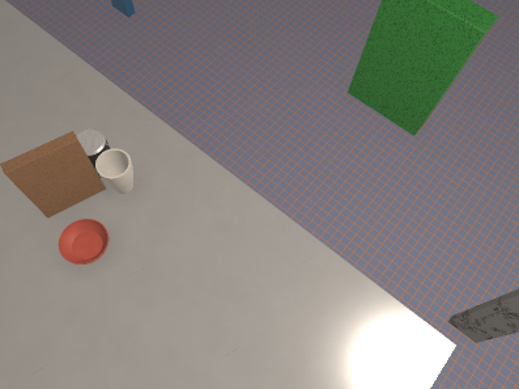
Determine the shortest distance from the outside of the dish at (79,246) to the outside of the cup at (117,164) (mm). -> 86mm
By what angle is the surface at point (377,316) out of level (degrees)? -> 0 degrees
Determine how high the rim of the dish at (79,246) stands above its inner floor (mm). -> 25mm
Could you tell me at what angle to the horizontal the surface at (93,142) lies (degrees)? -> 1 degree
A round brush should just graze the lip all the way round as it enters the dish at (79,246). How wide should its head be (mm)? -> 107mm
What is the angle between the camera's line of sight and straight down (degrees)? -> 28 degrees
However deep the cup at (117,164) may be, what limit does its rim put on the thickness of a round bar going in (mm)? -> 69mm
